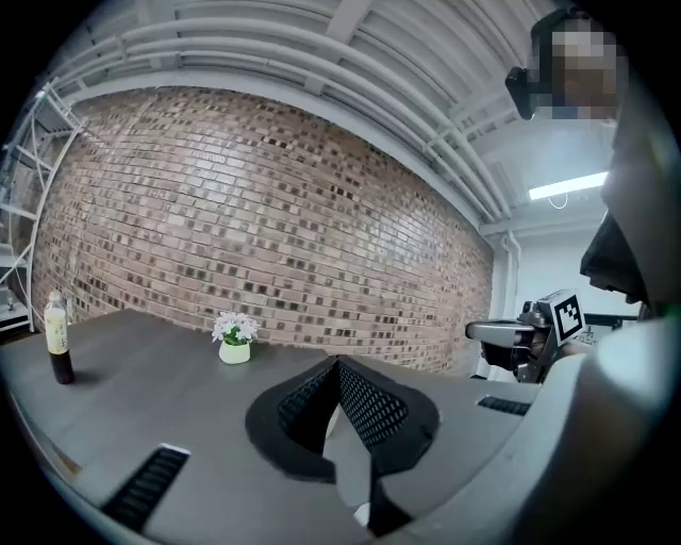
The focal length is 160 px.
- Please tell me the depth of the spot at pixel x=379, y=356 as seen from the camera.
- around 113.5 cm
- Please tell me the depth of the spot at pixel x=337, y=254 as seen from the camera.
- around 100.4 cm
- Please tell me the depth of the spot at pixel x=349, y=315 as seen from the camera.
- around 103.2 cm
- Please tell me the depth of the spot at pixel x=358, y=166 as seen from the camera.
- around 109.1 cm
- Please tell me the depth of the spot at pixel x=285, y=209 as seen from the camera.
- around 87.4 cm
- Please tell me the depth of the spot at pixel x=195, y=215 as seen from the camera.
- around 66.2 cm
